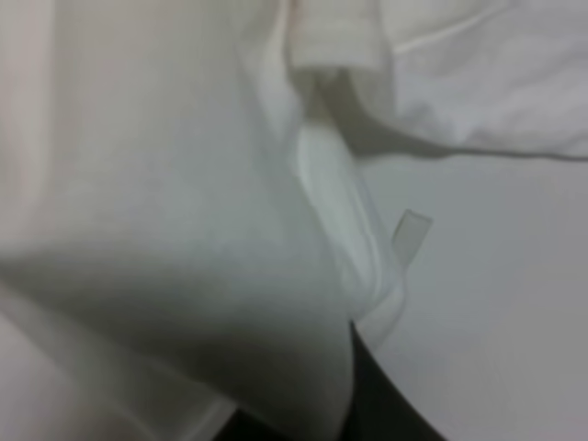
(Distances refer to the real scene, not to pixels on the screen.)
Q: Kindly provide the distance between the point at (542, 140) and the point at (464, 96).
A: About 2.9 cm apart.
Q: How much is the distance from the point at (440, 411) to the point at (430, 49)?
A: About 10.3 cm, straight-line.
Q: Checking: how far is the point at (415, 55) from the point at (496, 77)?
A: roughly 2.3 cm
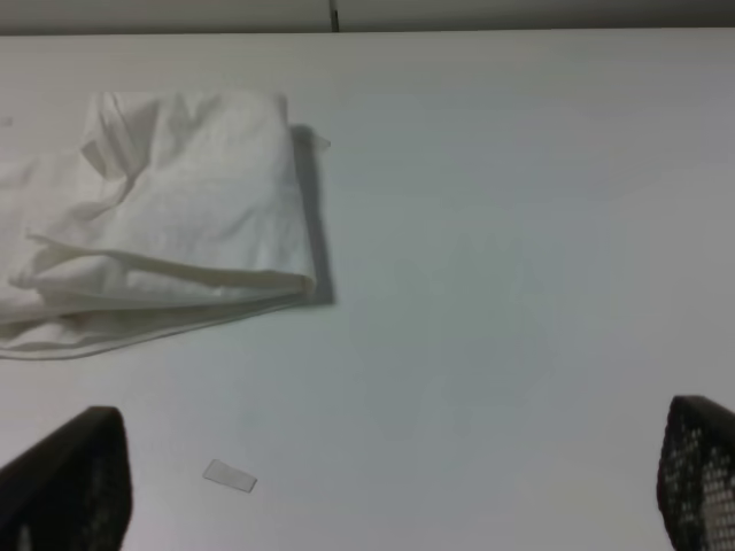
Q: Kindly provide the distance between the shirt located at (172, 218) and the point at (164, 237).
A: About 1.9 cm apart.
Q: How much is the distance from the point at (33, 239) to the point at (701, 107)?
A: About 50.0 cm, straight-line.
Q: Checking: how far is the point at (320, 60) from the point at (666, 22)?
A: roughly 32.0 cm
